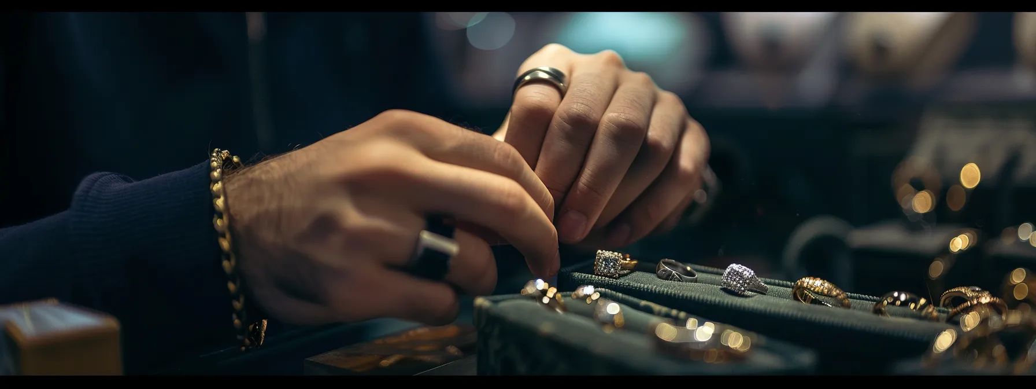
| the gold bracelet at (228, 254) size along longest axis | 0.08 m |
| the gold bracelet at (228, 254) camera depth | 0.26 m |
